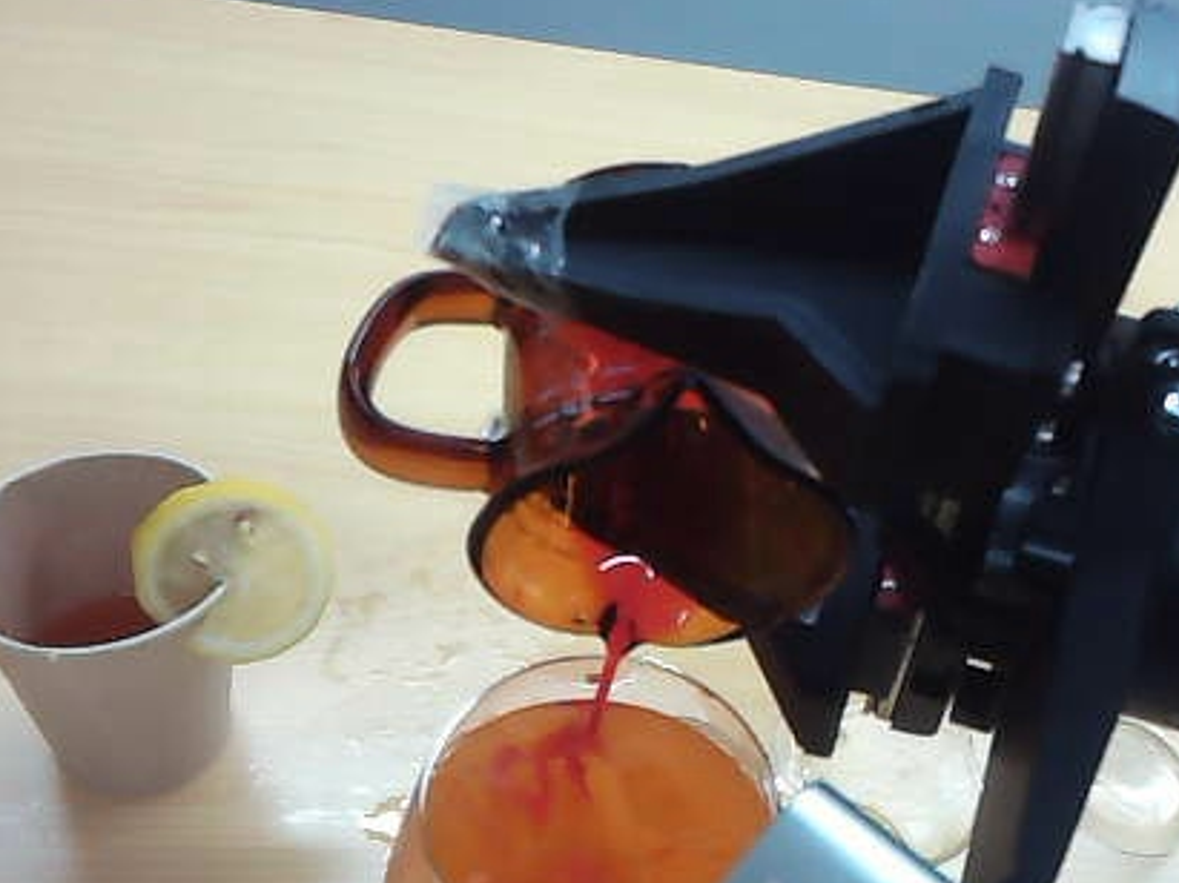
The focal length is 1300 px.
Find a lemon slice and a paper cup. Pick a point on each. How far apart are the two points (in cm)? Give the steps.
Lemon slice: at (242, 563), depth ≈ 36.8 cm
Paper cup: at (81, 617), depth ≈ 41.5 cm
Offset in the image plane ≈ 7.2 cm
Depth offset = 41.5 − 36.8 = 4.7 cm
Distance = √(offset in the image plane² + depth offset²) = √(7.2² + 4.7²) = 8.6 cm
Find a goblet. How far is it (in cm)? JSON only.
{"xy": [557, 844], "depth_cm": 23.8}
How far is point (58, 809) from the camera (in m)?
0.409
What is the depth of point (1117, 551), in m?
0.173
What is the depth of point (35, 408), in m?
0.511
